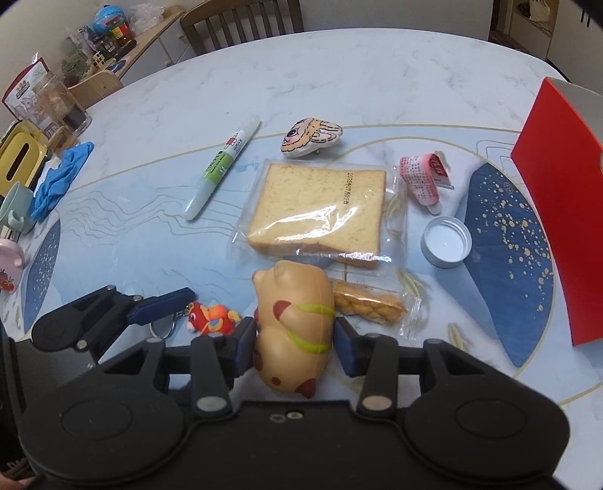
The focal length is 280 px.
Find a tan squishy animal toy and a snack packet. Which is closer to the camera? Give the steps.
Tan squishy animal toy: pixel (294, 324), depth ≈ 12.5 cm
Snack packet: pixel (369, 305), depth ≈ 18.3 cm
Compare the depths: 12.5 < 18.3
Answer: tan squishy animal toy
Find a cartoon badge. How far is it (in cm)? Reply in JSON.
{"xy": [311, 136], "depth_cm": 23.8}
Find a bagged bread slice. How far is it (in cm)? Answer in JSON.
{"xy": [317, 211], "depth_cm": 21.1}
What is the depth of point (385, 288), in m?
0.201
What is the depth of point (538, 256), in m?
0.181
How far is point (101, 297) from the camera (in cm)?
17.3
